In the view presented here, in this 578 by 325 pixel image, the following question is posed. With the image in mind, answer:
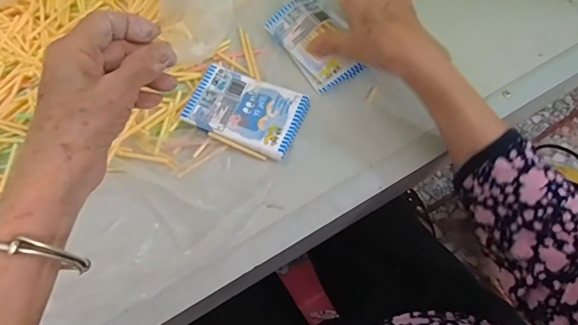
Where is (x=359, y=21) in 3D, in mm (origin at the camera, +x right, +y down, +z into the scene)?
(58, -117, 351)

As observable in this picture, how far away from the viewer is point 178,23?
1.459ft

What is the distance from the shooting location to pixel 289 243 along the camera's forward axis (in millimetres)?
362

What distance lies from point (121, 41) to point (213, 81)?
0.403 feet

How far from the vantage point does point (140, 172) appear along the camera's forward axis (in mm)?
387

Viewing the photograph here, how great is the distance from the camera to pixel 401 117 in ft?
1.299

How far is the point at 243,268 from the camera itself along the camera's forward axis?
35.3cm

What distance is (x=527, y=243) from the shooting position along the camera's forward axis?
12.43 inches

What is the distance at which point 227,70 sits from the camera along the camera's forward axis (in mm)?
423

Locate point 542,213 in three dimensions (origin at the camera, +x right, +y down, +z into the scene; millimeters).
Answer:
(185, 37, 308)

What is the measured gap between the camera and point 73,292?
337mm

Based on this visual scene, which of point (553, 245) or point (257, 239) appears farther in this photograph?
point (257, 239)

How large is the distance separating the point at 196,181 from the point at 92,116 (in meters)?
0.153

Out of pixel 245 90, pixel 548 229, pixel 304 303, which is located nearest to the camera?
pixel 548 229

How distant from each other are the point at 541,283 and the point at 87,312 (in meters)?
0.352

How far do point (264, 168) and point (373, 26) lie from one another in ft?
0.503

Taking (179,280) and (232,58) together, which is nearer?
(179,280)

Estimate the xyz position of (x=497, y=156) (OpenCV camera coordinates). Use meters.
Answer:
(0.157, -0.005, 0.318)

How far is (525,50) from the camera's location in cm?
41.8

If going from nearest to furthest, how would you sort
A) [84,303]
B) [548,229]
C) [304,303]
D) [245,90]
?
[548,229] → [84,303] → [245,90] → [304,303]

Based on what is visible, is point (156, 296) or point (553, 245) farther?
point (156, 296)

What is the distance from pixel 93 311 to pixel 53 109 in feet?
0.611

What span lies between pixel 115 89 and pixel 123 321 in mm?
198
